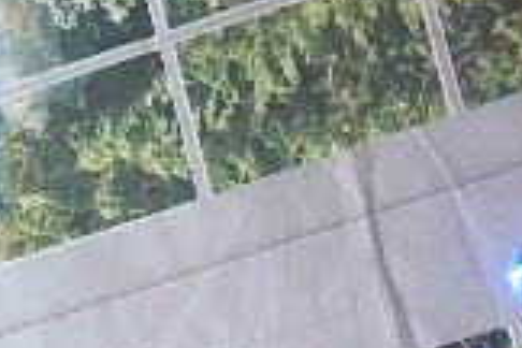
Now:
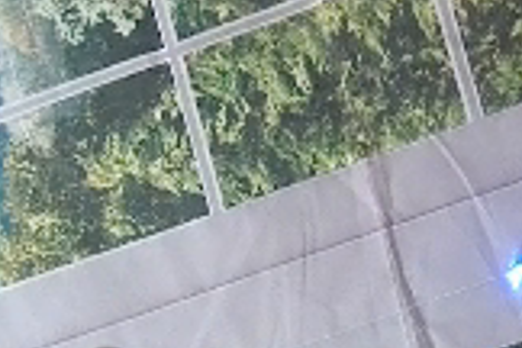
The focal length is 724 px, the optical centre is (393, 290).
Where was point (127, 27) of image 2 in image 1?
[120, 14]
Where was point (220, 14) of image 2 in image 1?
[211, 4]
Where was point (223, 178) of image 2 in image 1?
[211, 165]
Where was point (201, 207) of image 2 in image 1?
[190, 192]
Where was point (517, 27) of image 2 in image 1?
[498, 25]
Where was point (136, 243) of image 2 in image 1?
[127, 225]
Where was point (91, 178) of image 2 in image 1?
[82, 162]
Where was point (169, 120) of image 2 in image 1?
[159, 107]
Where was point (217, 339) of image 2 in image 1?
[203, 320]
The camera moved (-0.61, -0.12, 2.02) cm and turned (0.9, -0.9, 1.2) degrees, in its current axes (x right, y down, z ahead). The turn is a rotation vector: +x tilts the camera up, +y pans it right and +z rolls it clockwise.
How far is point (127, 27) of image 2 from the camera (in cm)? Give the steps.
Same point in image 1: (120, 14)
Lens distortion: small, but non-square pixels can throw off triangulation
Estimated depth ≈ 53.1 cm
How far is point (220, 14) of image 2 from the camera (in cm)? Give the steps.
Same point in image 1: (211, 4)
Lens distortion: small, but non-square pixels can throw off triangulation
Estimated depth ≈ 52.5 cm
